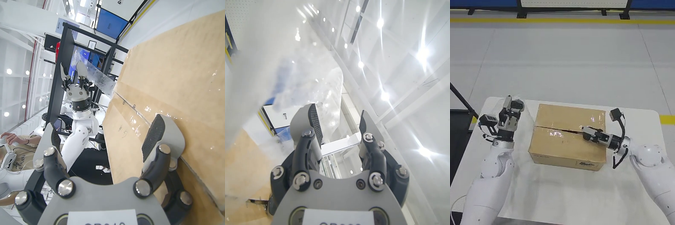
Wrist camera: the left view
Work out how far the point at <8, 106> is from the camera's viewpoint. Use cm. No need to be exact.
About 382cm from the camera.
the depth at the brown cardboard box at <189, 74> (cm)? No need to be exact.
Its depth is about 10cm.
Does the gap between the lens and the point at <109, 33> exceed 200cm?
yes
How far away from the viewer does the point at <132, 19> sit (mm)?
Depth: 2877mm.
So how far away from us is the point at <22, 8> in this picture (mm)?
Roughly 2745mm from the viewpoint.
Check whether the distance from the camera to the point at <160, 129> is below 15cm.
yes
